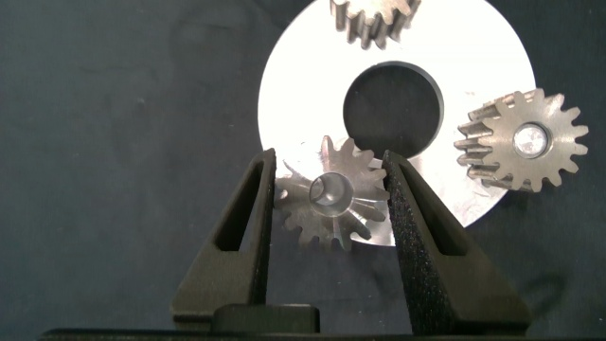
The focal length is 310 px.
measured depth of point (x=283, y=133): 16.1 cm
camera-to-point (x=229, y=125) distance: 17.1 cm
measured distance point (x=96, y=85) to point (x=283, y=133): 11.6 cm
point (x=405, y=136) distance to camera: 16.1 cm
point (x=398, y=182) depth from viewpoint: 10.1 cm
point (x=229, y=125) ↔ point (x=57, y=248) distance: 13.1 cm
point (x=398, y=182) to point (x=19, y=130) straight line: 22.0 cm
